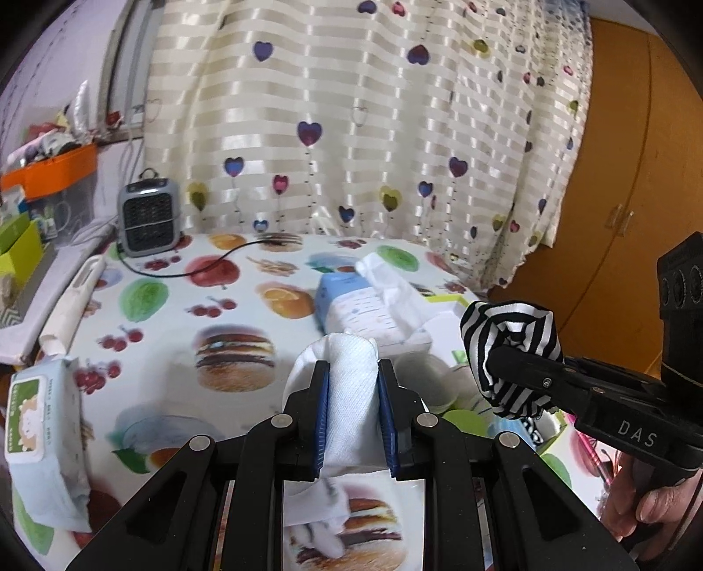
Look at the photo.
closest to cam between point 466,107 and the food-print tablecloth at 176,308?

the food-print tablecloth at 176,308

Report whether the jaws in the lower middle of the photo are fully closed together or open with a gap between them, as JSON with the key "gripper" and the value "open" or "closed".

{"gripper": "open"}

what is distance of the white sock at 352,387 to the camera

about 10.1 cm

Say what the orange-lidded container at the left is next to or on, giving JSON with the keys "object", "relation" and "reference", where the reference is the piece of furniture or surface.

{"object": "orange-lidded container", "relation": "on", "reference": "white shelf"}

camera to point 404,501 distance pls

about 19.1 cm

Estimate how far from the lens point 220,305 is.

about 34.1 cm

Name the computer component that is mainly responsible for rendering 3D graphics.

the GPU

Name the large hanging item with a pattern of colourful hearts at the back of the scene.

a curtain

